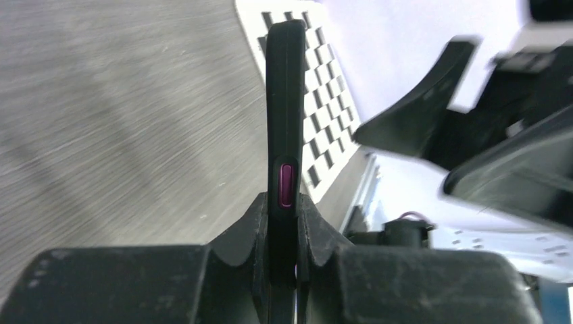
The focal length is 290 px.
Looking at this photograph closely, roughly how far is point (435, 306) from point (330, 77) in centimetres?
64.5

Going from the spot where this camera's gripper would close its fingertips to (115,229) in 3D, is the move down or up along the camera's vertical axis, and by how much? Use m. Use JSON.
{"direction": "down", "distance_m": 0.035}

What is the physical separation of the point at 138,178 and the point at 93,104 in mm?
69

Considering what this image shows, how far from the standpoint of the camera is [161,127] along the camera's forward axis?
278mm

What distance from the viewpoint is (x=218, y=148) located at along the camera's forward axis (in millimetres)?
335

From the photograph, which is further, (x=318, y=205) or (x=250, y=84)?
(x=318, y=205)

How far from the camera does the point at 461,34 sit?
57.8 centimetres

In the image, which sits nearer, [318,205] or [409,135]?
[409,135]

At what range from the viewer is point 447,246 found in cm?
45.4

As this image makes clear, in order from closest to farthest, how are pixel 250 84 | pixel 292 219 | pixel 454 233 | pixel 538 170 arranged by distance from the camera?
pixel 292 219 < pixel 538 170 < pixel 250 84 < pixel 454 233

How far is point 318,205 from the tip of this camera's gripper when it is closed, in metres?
0.36

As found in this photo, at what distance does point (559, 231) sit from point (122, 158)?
0.973 feet

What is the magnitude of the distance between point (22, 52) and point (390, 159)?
0.75m

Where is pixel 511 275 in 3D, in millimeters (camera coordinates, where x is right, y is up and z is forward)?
(25, -13, 32)

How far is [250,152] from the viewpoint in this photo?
0.38m

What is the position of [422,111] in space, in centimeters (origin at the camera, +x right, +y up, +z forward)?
(10.3, 3.9, 22.0)

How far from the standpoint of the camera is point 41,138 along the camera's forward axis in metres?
0.20

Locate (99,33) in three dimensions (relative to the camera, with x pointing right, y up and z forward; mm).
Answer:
(-158, 109, 244)

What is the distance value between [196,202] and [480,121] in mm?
258

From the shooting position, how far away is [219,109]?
1.134ft

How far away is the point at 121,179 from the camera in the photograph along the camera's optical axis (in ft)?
0.79

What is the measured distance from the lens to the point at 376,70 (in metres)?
0.68

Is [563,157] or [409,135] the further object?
[409,135]

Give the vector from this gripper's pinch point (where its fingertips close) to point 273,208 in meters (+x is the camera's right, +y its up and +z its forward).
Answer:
(-0.001, 0.002, -0.048)

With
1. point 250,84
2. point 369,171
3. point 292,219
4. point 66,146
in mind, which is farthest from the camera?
point 369,171

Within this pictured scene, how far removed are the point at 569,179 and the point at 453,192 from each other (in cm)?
7.3

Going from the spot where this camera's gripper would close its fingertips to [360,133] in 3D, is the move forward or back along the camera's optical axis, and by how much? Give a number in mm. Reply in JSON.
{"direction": "forward", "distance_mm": 57}
